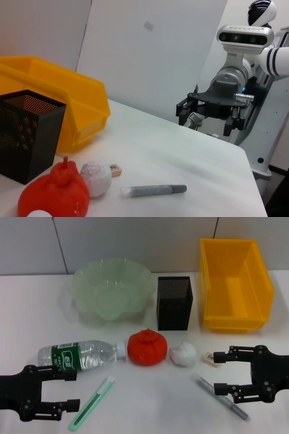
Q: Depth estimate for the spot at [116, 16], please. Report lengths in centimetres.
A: About 87.4 cm
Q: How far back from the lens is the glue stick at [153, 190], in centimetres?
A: About 45.9 cm
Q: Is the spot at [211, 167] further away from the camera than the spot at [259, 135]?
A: No
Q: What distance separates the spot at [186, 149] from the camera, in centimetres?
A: About 69.9 cm
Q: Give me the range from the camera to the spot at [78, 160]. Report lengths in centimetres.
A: About 49.8 cm
